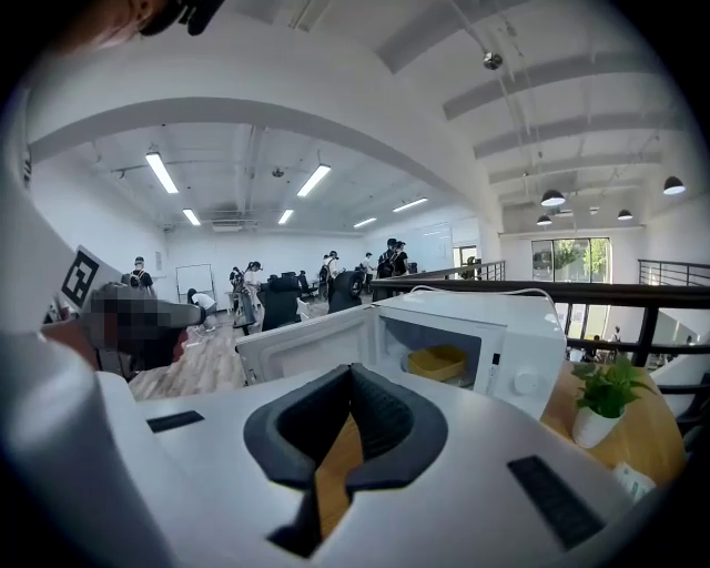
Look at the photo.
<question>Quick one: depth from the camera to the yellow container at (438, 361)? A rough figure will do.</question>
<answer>19 in</answer>
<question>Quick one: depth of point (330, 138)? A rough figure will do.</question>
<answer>43 in</answer>
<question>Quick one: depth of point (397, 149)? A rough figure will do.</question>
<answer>51 in</answer>
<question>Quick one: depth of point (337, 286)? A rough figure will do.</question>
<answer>44 in</answer>
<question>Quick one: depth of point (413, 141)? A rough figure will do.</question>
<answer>57 in</answer>
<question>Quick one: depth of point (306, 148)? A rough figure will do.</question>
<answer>108 in</answer>
